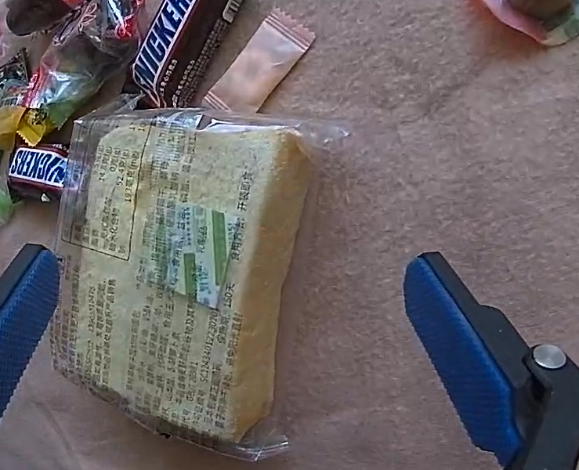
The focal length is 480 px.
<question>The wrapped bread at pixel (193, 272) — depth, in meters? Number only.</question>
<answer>0.147</answer>
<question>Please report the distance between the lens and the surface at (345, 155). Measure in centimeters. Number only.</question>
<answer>16.1</answer>
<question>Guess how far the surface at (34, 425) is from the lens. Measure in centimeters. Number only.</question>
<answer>22.7</answer>
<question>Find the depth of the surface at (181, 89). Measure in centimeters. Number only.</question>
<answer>18.1</answer>
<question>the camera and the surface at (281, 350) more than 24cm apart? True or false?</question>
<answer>false</answer>
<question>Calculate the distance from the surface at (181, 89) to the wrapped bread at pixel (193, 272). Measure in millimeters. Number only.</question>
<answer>78</answer>
